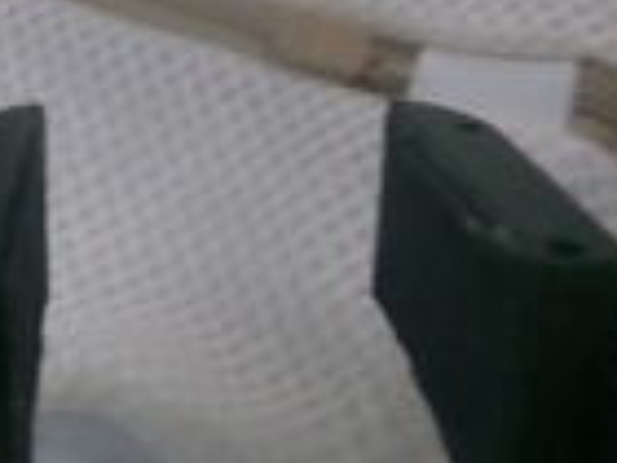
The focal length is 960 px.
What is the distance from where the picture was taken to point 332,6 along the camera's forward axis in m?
0.17

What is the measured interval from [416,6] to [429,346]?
0.10 meters

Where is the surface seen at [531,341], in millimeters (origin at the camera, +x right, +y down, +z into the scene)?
(16, 8, 78)

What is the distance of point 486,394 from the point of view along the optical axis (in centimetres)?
8.3

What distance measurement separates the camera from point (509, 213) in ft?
0.27

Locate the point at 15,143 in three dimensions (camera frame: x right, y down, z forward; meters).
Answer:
(-0.028, -0.008, 0.090)

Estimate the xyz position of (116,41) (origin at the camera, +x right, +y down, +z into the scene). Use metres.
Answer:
(-0.033, -0.033, 0.162)

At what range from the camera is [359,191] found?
154 mm

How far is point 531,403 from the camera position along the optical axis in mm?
80

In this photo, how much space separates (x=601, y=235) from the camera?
0.08 m

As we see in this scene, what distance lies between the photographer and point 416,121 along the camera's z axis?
0.322 feet

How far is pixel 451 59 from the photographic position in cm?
17.3

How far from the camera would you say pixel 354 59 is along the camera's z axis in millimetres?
170

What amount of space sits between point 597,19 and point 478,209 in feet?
0.34
